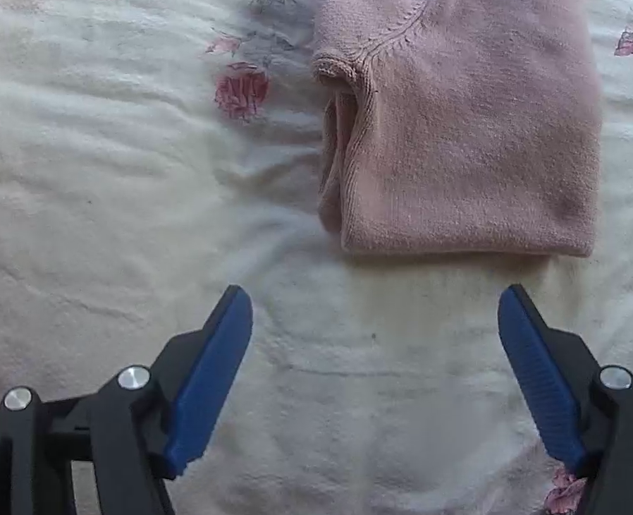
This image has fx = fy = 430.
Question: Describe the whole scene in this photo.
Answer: A dusty pink knitted garment lies on a pale, slightly wrinkled cloth with a few reddish-pink flower prints. Black gripper parts with blue pads reach in from the lower left and lower right.

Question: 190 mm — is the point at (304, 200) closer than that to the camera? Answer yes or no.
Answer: no

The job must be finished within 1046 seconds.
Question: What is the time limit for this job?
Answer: 1046 seconds

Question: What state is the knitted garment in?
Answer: Neatly folded

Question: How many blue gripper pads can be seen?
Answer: There are two blue gripper pads.

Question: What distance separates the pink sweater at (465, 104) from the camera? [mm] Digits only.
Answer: 256

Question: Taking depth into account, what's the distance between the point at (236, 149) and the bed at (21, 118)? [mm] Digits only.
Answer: 157

